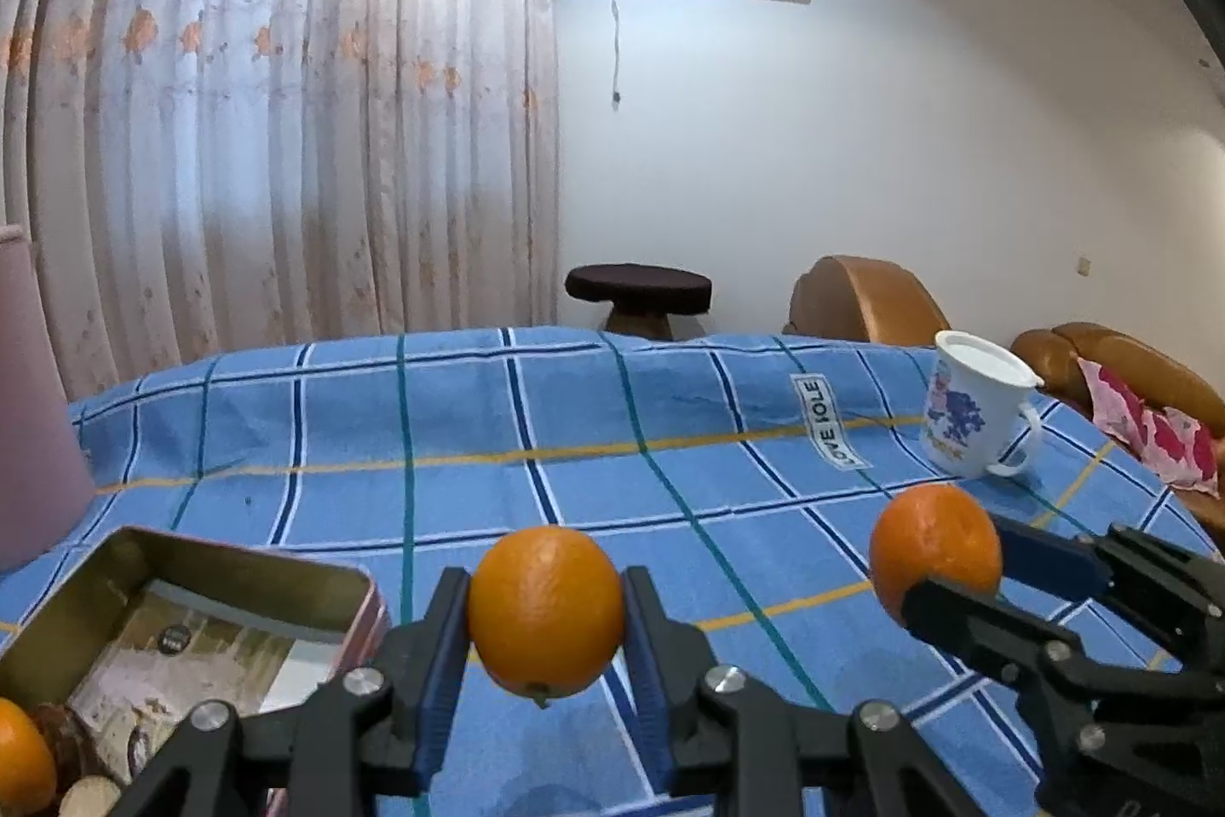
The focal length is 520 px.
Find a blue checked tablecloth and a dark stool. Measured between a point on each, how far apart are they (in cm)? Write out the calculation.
Blue checked tablecloth: at (560, 422), depth ~ 34.7 cm
Dark stool: at (637, 290), depth ~ 191.1 cm
Offset in the image plane ~ 68.6 cm
Depth offset = 191.1 - 34.7 = 156.4 cm
Distance = sqrt(offset in the image plane**2 + depth offset**2) = sqrt(68.6**2 + 156.4**2) = 170.8 cm
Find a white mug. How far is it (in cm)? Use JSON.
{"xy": [974, 405], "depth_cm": 29.1}
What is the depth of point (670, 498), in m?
0.298
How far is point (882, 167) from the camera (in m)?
1.772
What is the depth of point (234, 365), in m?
0.344
